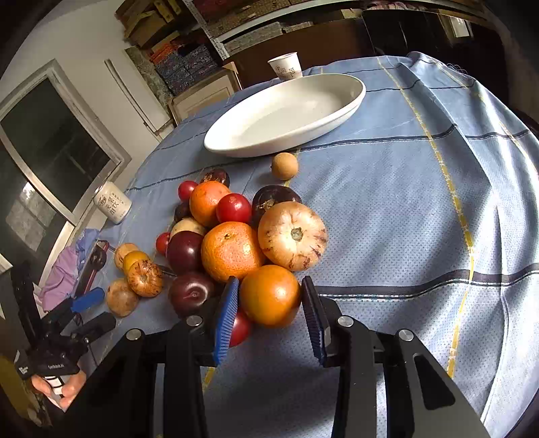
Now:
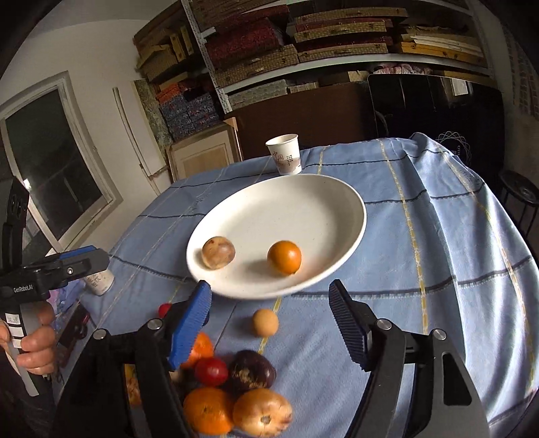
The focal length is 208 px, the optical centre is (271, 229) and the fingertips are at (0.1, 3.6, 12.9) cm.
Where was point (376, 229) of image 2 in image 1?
[377, 103]
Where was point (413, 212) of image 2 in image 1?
[411, 94]
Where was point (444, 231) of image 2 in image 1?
[439, 100]
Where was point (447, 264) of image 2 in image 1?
[447, 118]
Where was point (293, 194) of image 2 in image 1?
[298, 92]
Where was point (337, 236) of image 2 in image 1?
[342, 105]
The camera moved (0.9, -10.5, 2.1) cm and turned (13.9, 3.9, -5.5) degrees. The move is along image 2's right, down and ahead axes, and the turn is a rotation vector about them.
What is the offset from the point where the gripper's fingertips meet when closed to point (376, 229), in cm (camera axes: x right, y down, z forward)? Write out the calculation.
Match in image 1: (377, 103)
Lens distortion: too large to triangulate
Depth by eye: about 25.6 cm
Right of the camera: about 14.3 cm
Down from the camera: about -0.1 cm
From the fingertips = (right, down, depth) - fingertips = (14.3, -0.1, 25.6) - (0.1, 3.6, 12.9) = (14.2, -3.7, 12.7) cm
Is that point where the fingertips would close? no
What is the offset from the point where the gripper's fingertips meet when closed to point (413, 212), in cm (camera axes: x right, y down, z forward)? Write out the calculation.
Match in image 1: (411, 94)
Lens distortion: too large to triangulate
Depth by eye: about 25.2 cm
Right of the camera: about 20.9 cm
Down from the camera: about -2.5 cm
From the fingertips = (right, down, depth) - fingertips = (20.9, -2.5, 25.2) - (0.1, 3.6, 12.9) = (20.8, -6.1, 12.3) cm
Is that point where the fingertips would close? no
